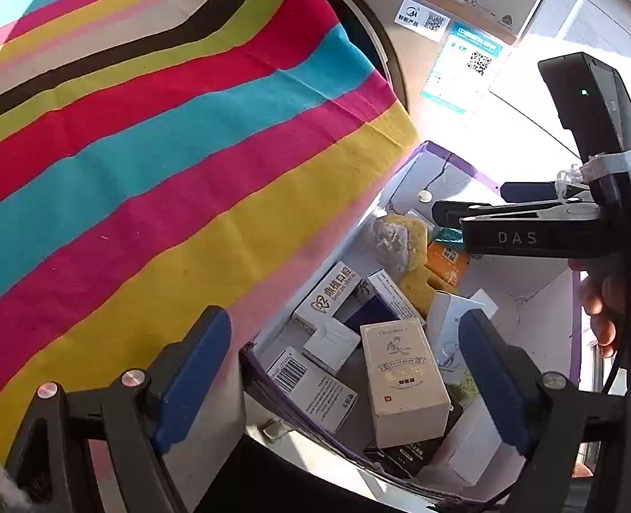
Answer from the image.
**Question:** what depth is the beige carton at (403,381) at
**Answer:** around 22.3 cm

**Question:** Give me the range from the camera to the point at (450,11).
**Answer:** around 29.1 cm

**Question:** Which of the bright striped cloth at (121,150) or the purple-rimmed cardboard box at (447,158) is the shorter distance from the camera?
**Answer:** the bright striped cloth

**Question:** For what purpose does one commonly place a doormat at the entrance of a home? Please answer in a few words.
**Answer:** To wipe dirt from shoes

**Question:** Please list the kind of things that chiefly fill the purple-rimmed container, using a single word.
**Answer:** Boxes

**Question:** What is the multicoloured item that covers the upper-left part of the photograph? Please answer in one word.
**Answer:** Cloth

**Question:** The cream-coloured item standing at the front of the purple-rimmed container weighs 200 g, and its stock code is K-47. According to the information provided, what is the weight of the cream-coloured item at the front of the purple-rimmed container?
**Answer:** The cream-coloured item weighs 200 g.

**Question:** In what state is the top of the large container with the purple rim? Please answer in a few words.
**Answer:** Open at the top

